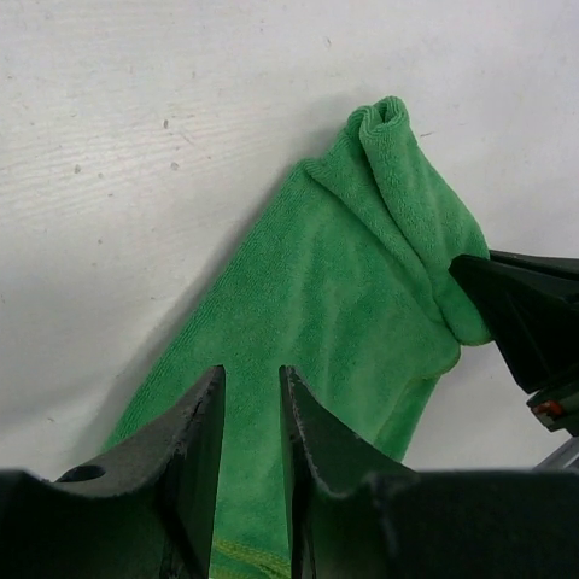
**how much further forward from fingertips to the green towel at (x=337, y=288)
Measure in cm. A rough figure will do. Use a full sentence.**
Projected onto the approach axis, the distance from the fingertips to the green towel at (x=337, y=288) comes to 9 centimeters.

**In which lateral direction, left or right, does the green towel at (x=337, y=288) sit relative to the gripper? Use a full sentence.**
To grasp the green towel at (x=337, y=288), the jaws have to slide right.

